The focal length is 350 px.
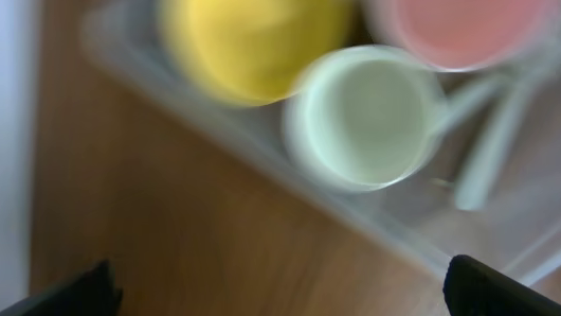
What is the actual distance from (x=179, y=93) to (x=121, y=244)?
25.4 cm

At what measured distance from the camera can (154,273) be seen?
48.1 cm

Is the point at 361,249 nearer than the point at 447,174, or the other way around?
the point at 447,174

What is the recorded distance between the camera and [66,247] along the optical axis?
0.551 m

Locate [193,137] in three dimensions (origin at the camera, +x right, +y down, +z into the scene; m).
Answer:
(-0.097, -0.023, 0.385)

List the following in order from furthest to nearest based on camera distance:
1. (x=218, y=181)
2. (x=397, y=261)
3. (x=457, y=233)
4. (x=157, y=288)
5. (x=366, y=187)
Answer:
(x=157, y=288) → (x=218, y=181) → (x=397, y=261) → (x=457, y=233) → (x=366, y=187)

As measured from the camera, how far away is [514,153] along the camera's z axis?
26.4 cm

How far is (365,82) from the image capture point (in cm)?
19.2

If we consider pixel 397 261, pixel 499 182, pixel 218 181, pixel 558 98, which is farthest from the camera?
pixel 218 181

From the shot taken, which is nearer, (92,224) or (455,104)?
(455,104)

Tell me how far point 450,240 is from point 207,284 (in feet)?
0.969

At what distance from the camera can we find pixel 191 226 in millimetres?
426

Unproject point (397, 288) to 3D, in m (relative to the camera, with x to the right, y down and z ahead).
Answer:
(0.116, 0.129, 0.338)

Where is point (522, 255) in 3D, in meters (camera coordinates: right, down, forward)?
(0.203, 0.081, 0.283)

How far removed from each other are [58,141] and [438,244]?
0.497 metres

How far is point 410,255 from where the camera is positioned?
32.2cm

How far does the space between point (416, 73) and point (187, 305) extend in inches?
16.94

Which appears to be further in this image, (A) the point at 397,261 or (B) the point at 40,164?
(B) the point at 40,164

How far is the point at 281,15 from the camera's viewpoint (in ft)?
0.868

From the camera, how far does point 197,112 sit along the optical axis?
374 mm

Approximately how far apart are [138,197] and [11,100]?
19.6cm

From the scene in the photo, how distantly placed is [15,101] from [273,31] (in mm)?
368

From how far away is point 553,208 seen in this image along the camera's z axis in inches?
10.39
